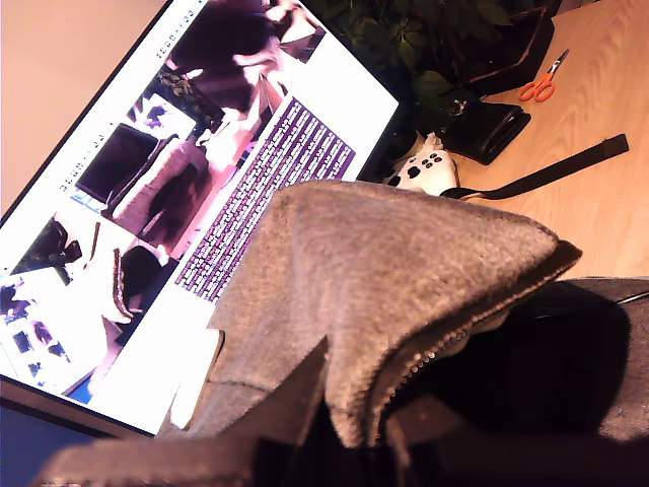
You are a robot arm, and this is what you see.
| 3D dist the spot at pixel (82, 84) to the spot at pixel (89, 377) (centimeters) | 31 |
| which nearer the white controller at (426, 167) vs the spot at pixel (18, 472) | spot at pixel (18, 472) |
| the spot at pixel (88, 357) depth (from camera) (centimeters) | 49 |
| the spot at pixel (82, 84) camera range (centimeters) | 48 |
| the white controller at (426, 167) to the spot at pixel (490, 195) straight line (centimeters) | 11 |
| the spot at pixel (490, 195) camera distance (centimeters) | 62 |
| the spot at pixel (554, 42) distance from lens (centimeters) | 70 |
